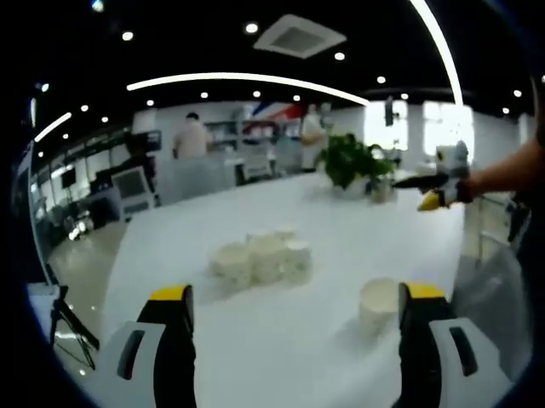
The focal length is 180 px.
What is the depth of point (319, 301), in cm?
30.7
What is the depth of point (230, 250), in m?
0.344
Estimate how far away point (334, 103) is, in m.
5.979
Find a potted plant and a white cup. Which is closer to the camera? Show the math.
Potted plant: at (354, 172), depth ≈ 76.7 cm
White cup: at (298, 263), depth ≈ 34.6 cm
Comparison: 34.6 < 76.7
Closer: white cup
